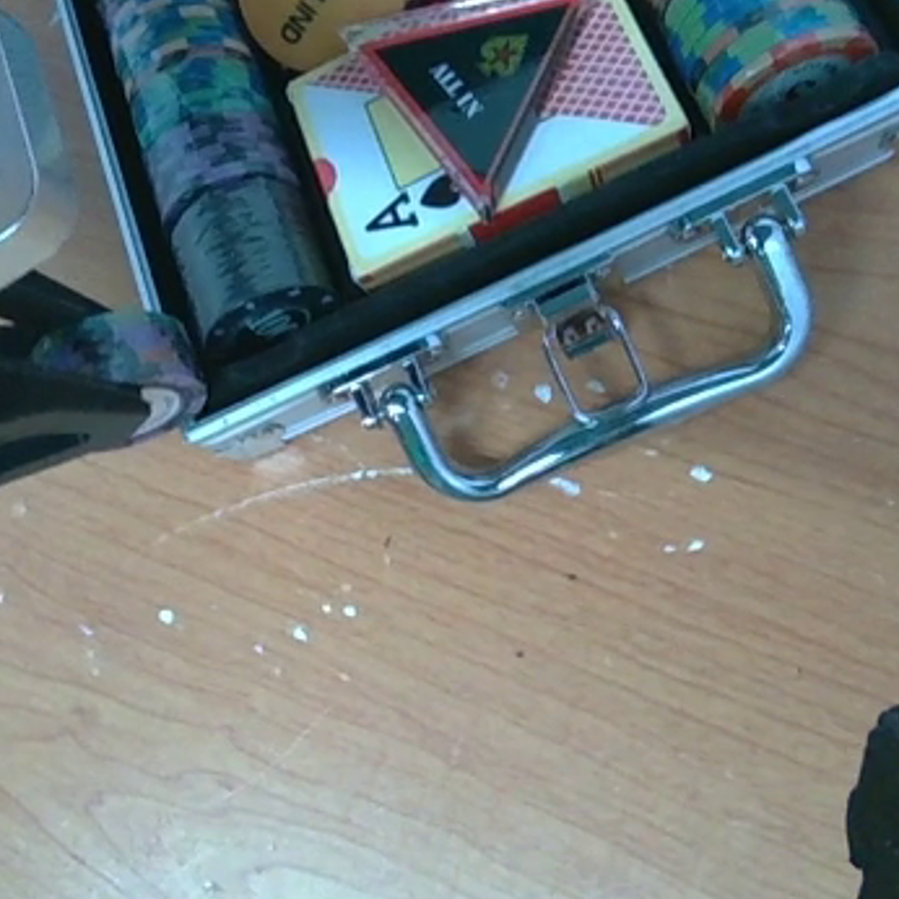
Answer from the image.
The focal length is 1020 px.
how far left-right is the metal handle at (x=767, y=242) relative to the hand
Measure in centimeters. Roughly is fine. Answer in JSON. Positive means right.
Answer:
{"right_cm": 8}
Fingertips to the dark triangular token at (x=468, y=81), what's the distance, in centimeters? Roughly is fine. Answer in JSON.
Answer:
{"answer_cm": 20}
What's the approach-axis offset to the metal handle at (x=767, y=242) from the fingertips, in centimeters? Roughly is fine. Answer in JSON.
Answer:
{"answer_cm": 15}
